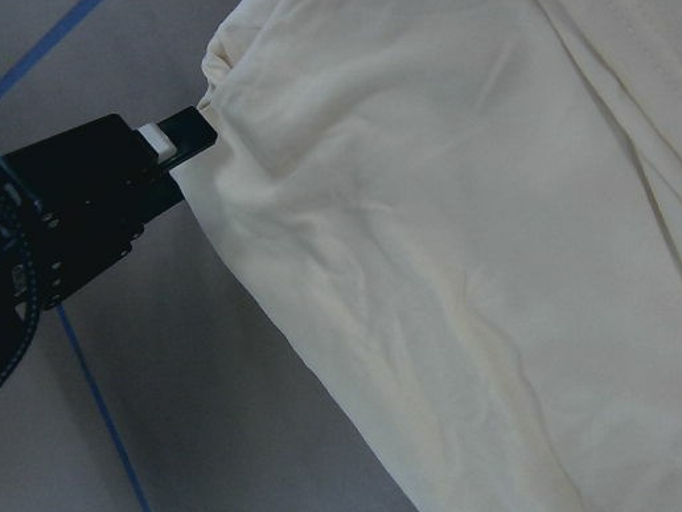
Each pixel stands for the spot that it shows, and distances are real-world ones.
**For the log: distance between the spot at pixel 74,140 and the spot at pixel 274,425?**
approximately 22.9 centimetres

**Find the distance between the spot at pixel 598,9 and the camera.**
approximately 22.0 centimetres

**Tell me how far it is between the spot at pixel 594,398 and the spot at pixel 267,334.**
approximately 19.1 centimetres

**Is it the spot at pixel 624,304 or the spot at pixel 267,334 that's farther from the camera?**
the spot at pixel 267,334

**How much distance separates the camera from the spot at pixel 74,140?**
approximately 23.9 centimetres

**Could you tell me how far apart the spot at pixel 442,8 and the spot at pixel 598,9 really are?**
approximately 6.1 centimetres

